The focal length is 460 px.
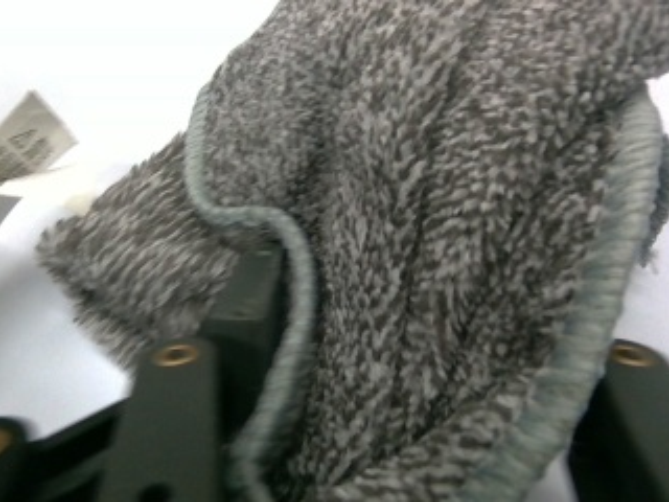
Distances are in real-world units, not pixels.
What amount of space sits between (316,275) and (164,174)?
49 mm

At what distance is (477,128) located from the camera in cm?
6.8

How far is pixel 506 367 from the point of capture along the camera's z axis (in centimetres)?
6.4

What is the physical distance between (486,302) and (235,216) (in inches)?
2.16

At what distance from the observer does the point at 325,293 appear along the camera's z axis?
81mm

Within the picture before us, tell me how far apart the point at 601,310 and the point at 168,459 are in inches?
2.29

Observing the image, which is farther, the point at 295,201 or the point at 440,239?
the point at 295,201

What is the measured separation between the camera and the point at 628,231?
0.062 m

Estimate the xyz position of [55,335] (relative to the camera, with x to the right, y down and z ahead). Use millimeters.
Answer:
(-77, 24, 126)

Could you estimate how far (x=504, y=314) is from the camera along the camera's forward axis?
0.214 ft

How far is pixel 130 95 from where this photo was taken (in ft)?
0.559

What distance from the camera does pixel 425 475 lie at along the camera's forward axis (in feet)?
0.207

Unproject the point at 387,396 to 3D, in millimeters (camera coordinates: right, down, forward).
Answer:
(8, 22, 70)

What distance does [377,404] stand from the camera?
70mm

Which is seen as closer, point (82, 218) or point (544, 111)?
point (544, 111)

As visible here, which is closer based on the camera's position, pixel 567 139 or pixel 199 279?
pixel 567 139

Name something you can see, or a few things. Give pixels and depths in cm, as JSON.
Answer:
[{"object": "white label", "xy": [1, 147], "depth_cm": 11.5}, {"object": "cloth", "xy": [440, 210], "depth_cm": 6.8}]

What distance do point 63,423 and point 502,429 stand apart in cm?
9.4
